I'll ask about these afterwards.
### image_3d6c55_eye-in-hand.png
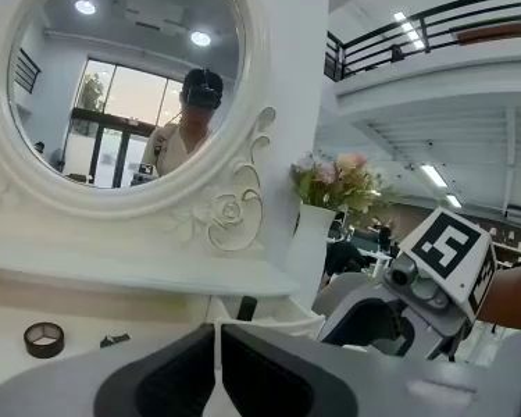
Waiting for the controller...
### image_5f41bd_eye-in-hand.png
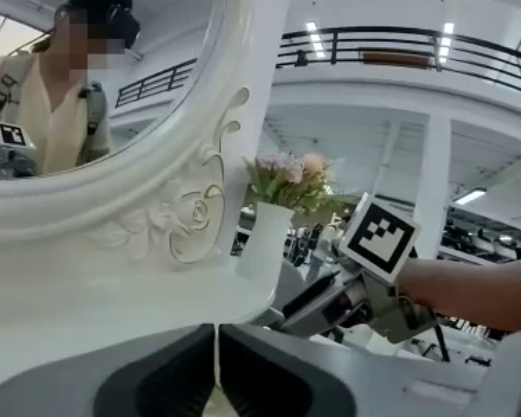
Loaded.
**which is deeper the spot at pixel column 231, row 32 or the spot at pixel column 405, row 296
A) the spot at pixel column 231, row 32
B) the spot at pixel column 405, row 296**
A)

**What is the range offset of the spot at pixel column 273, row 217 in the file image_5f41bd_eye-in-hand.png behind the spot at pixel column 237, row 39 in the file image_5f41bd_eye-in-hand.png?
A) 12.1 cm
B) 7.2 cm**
A)

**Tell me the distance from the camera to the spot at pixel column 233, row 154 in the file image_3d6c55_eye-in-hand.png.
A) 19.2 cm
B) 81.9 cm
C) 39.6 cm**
C)

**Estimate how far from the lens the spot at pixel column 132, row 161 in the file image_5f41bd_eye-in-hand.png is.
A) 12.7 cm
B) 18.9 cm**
B)

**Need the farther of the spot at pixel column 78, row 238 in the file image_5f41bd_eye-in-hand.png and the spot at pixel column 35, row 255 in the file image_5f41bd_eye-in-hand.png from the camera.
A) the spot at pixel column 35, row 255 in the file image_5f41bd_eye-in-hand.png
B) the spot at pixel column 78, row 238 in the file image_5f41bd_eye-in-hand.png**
B)

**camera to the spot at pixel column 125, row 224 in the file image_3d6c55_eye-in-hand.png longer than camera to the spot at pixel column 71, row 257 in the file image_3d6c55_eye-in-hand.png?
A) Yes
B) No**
A)

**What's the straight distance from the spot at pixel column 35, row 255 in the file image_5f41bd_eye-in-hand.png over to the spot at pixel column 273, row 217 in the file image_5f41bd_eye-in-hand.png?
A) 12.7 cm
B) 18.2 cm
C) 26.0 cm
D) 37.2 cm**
D)

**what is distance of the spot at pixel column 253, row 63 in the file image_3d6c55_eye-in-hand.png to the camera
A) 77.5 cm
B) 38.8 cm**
B)

